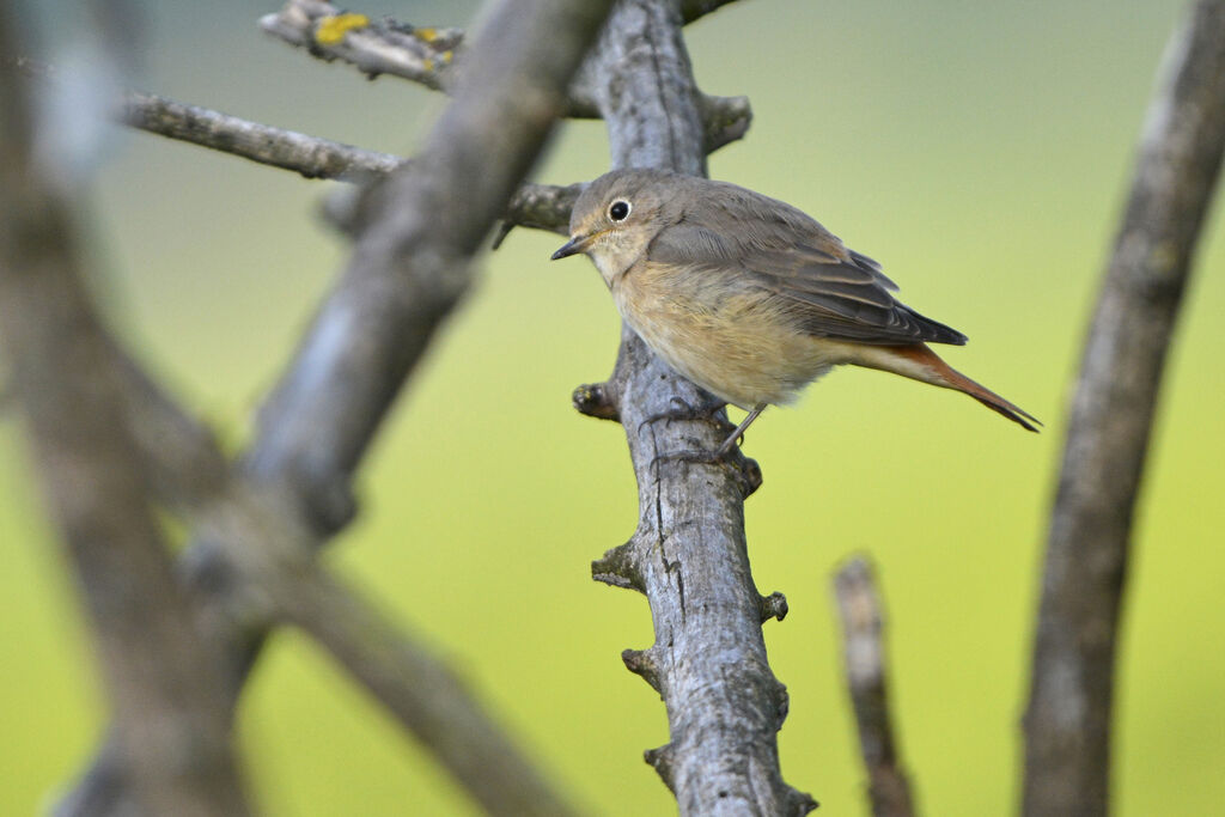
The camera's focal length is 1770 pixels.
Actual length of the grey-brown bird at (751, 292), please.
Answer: 13.0 cm
